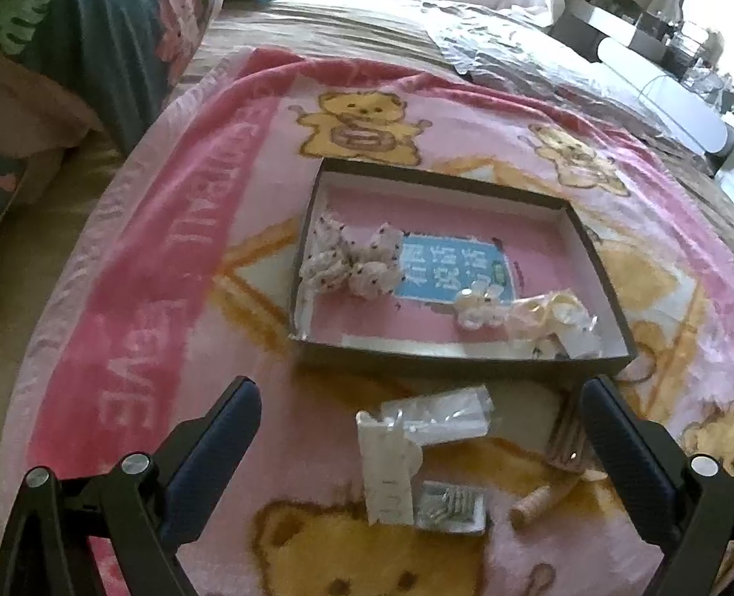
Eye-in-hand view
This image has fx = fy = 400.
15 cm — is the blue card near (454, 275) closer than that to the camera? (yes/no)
no
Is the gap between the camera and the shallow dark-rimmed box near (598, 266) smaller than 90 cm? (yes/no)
yes
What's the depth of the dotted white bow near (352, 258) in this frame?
34.3 cm
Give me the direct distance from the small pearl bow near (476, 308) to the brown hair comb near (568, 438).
13.4 cm
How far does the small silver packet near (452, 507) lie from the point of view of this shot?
22.3 cm
